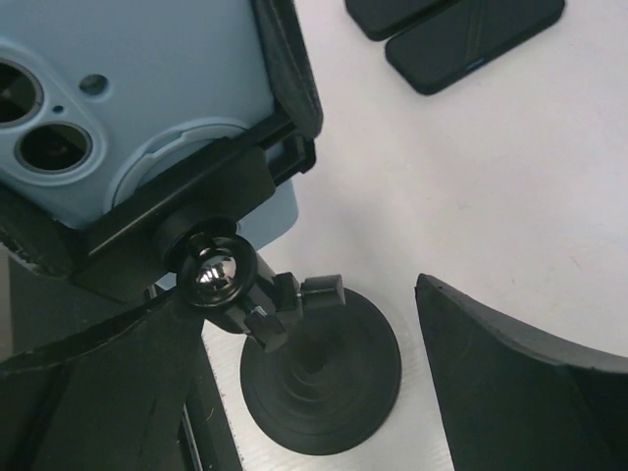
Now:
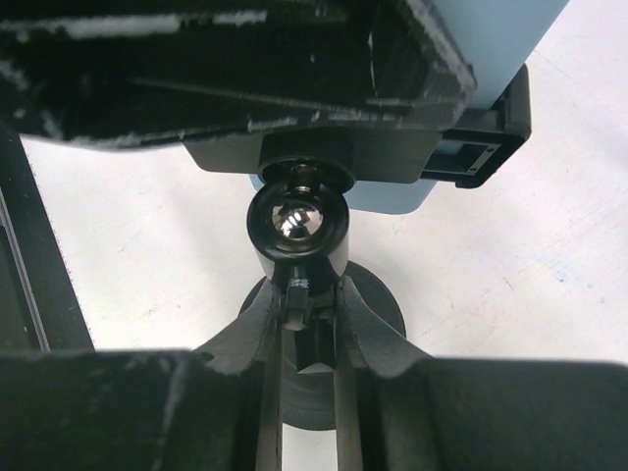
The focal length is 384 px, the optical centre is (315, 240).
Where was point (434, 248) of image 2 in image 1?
[499, 224]
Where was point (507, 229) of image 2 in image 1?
[581, 207]
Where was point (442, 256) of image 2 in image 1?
[506, 232]
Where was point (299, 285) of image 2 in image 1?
moved
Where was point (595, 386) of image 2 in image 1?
on the gripper
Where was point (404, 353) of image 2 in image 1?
on the gripper
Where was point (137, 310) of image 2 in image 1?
hidden
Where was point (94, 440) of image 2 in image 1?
on the gripper
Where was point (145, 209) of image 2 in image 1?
hidden
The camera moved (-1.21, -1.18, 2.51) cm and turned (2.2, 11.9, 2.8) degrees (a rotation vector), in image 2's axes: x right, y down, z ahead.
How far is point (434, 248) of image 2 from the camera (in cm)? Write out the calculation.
In image 1: (499, 224)
Lens distortion: small
Corrected for the turn = (499, 224) rotated by (-2.2, -11.9, -2.8) degrees = (408, 233)
Disparity in x = 408 - 434 = -26 px
Pixels from centre = 408 - 315 = 93 px
Depth = (focal length * move right - pixels from centre * move ahead) / disparity = (384 * (-1.21) - 93 * 2.51) / (-26) = (-464.64 - 233.43) / (-26) = -698.07 / (-26) = 26.8 cm
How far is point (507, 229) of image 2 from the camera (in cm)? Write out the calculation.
In image 1: (581, 207)
Lens distortion: small
Corrected for the turn = (581, 207) rotated by (-2.2, -11.9, -2.8) degrees = (475, 215)
Disparity in x = 475 - 507 = -32 px
Pixels from centre = 475 - 315 = 160 px
Depth = (focal length * move right - pixels from centre * move ahead) / disparity = (384 * (-1.21) - 160 * 2.51) / (-32) = (-464.64 - 401.6) / (-32) = -866.24 / (-32) = 27.1 cm
